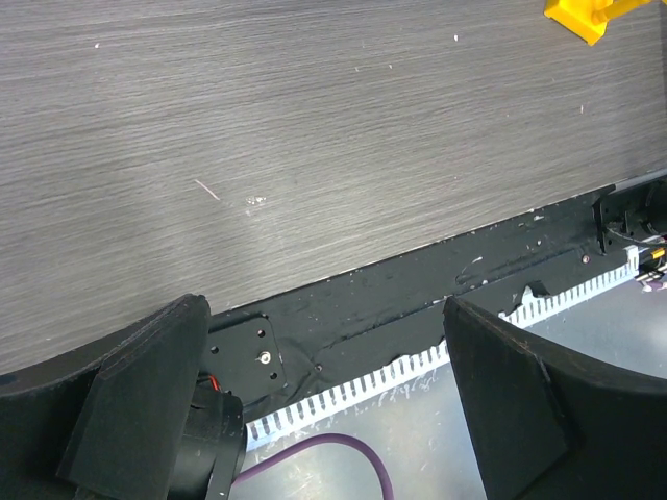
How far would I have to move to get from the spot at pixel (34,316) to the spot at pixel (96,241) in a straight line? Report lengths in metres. Estimated: 0.068 m.
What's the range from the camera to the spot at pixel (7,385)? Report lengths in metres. Approximately 0.067 m.
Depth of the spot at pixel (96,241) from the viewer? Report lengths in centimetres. It's roughly 30.2 cm from the lens.
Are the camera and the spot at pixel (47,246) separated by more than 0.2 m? yep
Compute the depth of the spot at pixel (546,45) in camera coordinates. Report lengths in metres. The depth is 0.438 m.
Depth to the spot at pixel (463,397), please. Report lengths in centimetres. Maybe 12.8 cm.
